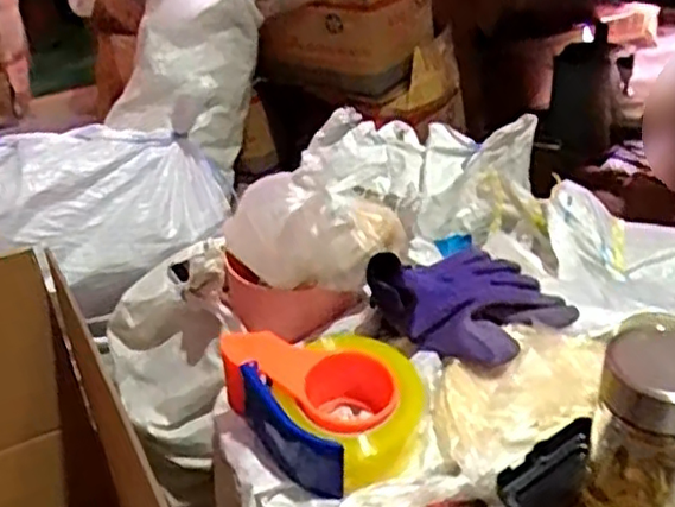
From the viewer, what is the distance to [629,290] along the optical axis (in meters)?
0.839

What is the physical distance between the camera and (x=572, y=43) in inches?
104.31

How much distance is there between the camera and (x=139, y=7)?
2.159 metres

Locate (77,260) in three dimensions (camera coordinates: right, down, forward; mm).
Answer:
(-335, 10, 1016)

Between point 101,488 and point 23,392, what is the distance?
0.191 m

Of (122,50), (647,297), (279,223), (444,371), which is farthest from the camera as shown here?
(122,50)

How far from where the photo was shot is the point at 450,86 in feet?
7.626

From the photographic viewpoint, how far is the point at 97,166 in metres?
0.993

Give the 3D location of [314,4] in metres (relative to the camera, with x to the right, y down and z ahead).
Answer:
(-0.054, -0.604, 1.924)

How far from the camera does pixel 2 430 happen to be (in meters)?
0.998

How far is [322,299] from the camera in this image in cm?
83.3

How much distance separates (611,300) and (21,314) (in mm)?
681

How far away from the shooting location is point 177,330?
0.895m

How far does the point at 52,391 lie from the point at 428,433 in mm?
586

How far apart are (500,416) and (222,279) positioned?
329mm

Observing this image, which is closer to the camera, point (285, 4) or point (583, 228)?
point (583, 228)

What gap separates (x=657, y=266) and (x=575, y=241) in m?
0.103

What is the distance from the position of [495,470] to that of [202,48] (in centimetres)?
159.4

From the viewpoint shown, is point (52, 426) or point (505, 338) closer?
point (505, 338)

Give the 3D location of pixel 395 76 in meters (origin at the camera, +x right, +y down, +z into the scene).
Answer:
(0.164, -0.496, 2.214)

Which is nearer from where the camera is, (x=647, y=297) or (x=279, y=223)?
(x=279, y=223)

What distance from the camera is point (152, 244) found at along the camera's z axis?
1019mm

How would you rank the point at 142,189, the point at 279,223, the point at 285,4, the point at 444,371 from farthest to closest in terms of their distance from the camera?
1. the point at 285,4
2. the point at 142,189
3. the point at 279,223
4. the point at 444,371
